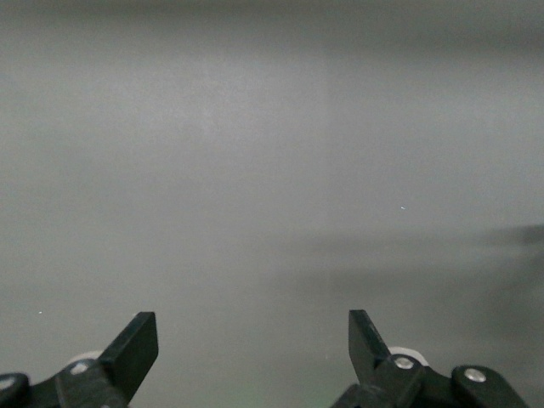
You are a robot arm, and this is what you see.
Query: Does the gap between the lens and the surface at 116,133 exceed 1.1 metres?
A. No
B. Yes
Result: A.
Query: Does the gap between the lens and the surface at 199,338 exceed 0.83 metres?
A. No
B. Yes
Result: A.
Query: Does the gap between the lens and the surface at 128,310 exceed 1.4 metres?
A. No
B. Yes
Result: A.
